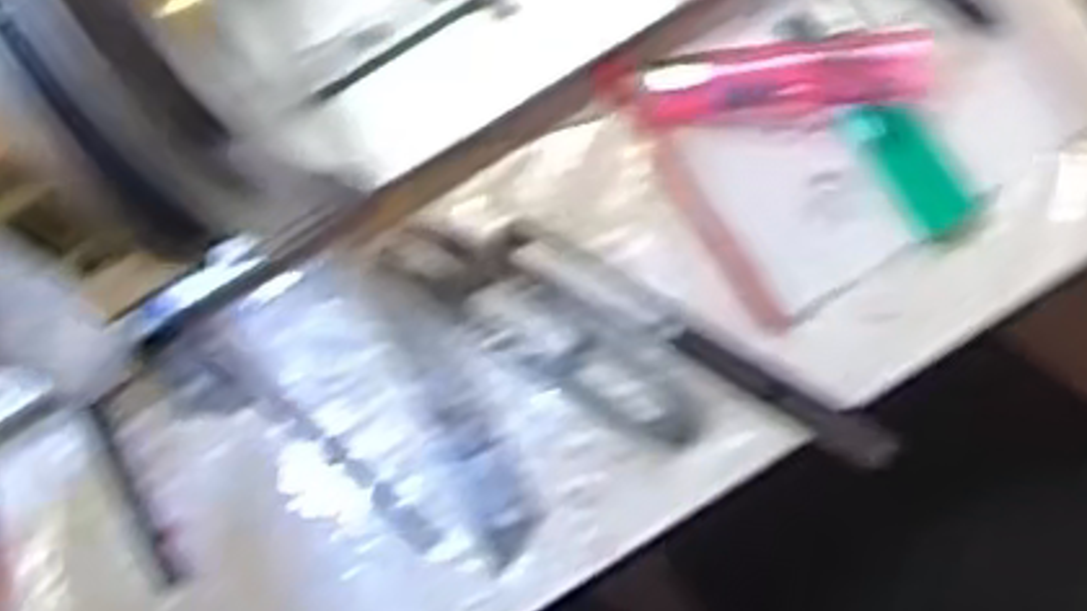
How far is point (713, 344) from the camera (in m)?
0.497
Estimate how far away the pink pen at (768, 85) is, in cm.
50.7
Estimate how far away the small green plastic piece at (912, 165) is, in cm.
50.6
